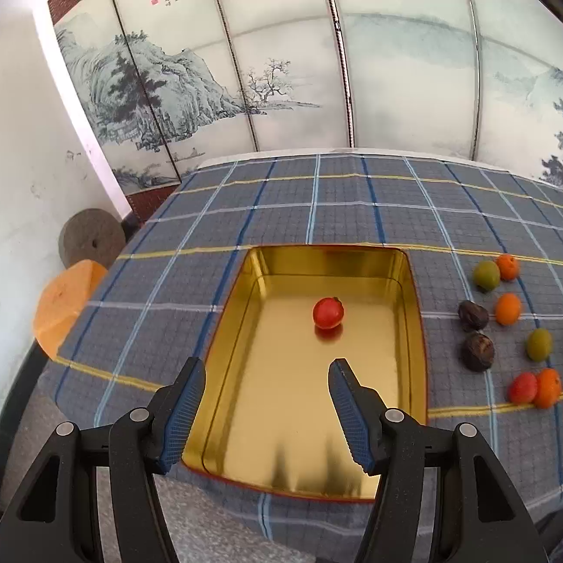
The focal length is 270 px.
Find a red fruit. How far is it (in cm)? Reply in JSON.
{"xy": [328, 313], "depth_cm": 24.8}
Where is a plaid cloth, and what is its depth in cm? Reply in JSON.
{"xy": [154, 311], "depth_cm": 33.4}
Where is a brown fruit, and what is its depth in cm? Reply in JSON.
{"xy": [477, 348], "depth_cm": 18.8}
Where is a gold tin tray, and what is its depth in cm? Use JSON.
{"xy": [267, 428], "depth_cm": 21.3}
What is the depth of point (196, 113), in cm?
103.6
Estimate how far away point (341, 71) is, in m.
0.635
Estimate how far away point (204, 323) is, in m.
0.305
